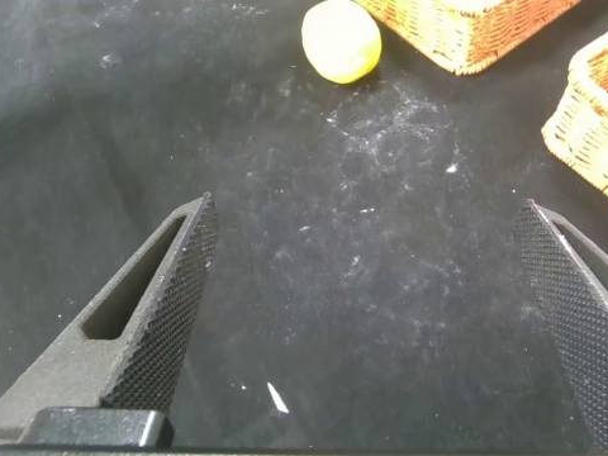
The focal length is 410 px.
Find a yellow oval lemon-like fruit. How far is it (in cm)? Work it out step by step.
Pixel: (340, 27)
Edges: (303, 41), (380, 41)
Apparent size = 380 - 303 = 77 px
Real size ≈ 6.9 cm
Distance = focal length × real size / apparent size = 410 × 6.9 / 77 = 36.7 cm
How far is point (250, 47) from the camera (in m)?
0.430
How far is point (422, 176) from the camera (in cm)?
32.7
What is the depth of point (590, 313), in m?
0.082
